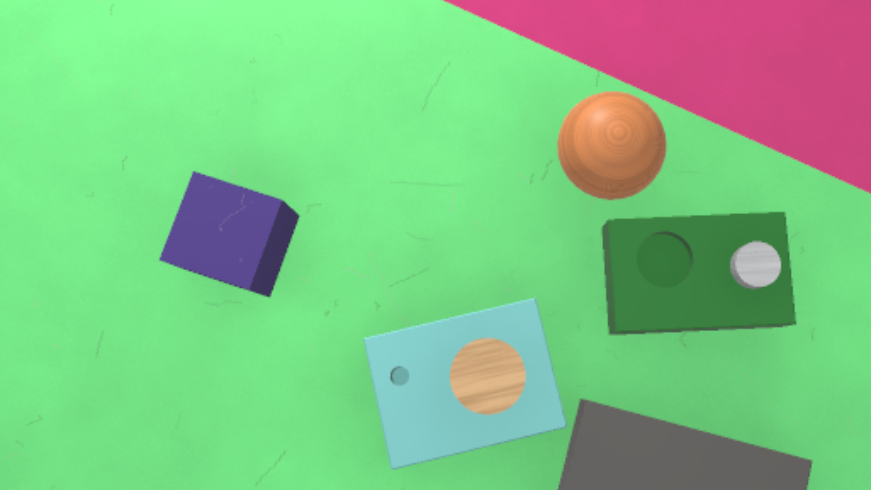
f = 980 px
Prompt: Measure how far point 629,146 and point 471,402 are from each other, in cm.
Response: About 11 cm

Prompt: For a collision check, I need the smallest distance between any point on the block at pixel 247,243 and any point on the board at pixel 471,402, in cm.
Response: About 4 cm

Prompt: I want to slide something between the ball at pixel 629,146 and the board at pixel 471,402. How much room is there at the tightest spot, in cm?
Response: About 4 cm

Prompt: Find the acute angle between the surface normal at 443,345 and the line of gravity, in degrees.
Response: About 0 degrees

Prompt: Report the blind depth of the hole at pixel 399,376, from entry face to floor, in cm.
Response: About 1 cm

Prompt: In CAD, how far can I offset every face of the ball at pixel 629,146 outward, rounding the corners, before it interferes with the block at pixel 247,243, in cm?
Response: About 10 cm

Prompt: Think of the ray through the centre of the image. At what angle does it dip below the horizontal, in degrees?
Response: About 82 degrees

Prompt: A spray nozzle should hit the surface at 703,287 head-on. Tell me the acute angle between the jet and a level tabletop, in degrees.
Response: About 90 degrees

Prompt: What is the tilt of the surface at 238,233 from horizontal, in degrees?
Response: About 0 degrees

